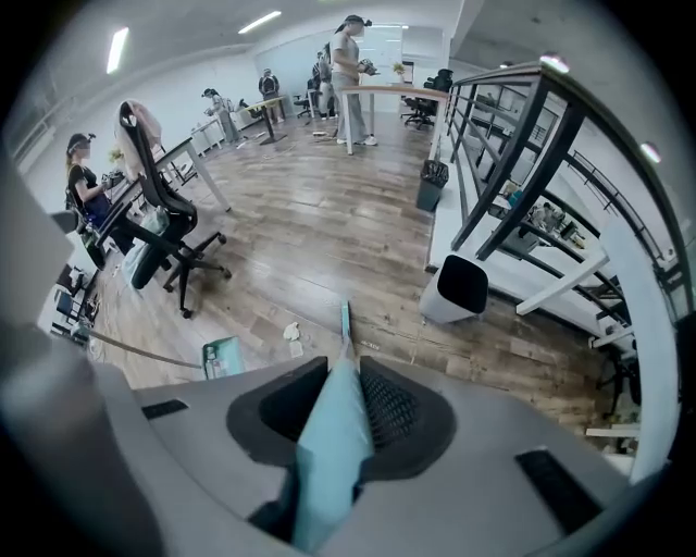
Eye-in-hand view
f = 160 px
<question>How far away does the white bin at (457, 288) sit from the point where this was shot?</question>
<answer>0.736 metres</answer>
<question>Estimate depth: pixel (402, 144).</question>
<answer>1.832 metres</answer>
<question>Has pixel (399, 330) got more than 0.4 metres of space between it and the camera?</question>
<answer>yes</answer>
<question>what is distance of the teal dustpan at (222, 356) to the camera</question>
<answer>0.720 metres</answer>
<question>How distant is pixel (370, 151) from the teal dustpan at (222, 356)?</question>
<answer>2.403 metres</answer>
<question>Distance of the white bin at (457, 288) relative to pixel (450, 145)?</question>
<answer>2.267 metres</answer>
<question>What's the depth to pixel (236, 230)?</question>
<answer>1.193 metres</answer>
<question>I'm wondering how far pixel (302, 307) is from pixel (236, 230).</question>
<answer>0.952 metres</answer>
